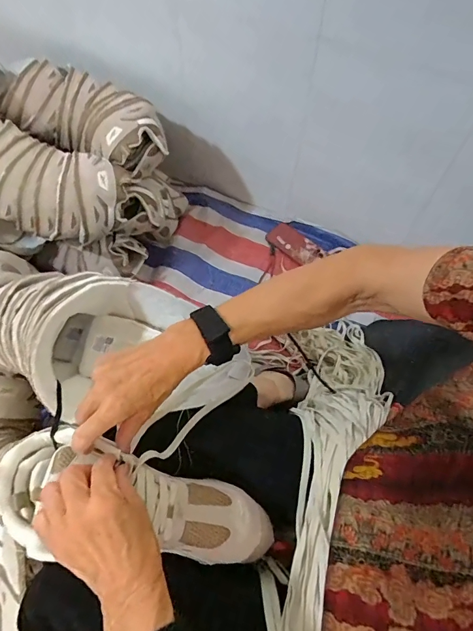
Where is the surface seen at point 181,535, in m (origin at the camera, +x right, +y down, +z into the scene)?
(-0.052, 0.210, 0.363)

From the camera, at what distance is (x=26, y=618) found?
35.0cm

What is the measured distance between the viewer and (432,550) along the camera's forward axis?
0.270 metres

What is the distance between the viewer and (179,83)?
0.832 metres

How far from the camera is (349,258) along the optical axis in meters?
0.353

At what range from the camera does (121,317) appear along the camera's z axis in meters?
0.500

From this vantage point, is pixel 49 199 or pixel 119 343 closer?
pixel 119 343

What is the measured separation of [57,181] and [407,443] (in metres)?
0.664

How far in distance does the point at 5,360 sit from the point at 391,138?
29.83 inches

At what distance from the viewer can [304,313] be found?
14.09 inches

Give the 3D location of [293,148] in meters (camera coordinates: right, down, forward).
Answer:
(0.126, -0.373, 0.850)

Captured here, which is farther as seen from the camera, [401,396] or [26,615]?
[401,396]

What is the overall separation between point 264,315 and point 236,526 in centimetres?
20.8

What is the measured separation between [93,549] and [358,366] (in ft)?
1.925

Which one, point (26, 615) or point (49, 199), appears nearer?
point (26, 615)

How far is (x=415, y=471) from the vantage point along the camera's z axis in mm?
312

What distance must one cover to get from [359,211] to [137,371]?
796mm

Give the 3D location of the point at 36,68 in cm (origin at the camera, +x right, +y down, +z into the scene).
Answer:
(-39.6, -49.0, 75.4)

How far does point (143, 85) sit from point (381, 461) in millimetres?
955

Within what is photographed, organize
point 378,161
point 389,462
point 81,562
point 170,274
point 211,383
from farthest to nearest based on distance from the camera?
point 170,274
point 378,161
point 211,383
point 389,462
point 81,562

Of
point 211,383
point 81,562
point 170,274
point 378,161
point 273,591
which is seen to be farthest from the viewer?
point 170,274

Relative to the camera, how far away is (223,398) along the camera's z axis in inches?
18.34

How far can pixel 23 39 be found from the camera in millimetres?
962
